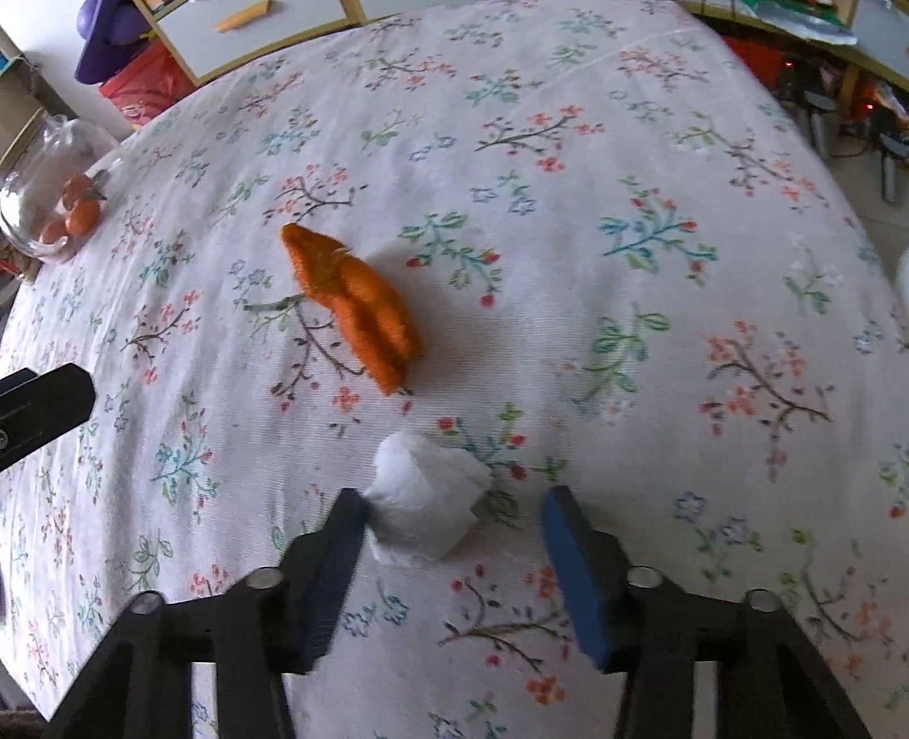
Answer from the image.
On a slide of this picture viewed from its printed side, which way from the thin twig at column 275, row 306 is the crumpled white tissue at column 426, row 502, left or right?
right
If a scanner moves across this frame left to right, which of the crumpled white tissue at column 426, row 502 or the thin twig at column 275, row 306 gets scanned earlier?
the thin twig
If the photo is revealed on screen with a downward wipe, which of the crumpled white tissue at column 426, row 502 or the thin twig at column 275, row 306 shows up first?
the thin twig
